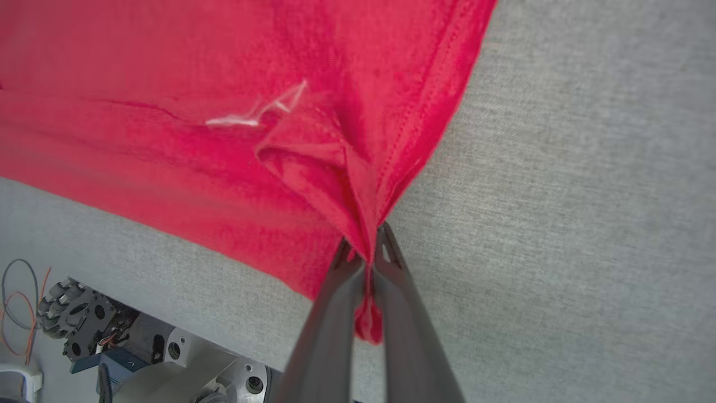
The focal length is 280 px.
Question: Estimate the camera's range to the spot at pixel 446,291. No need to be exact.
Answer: 12 cm

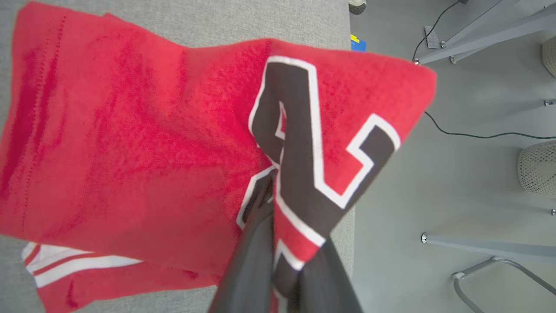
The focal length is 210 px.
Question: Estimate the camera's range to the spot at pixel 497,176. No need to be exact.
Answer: 117 cm

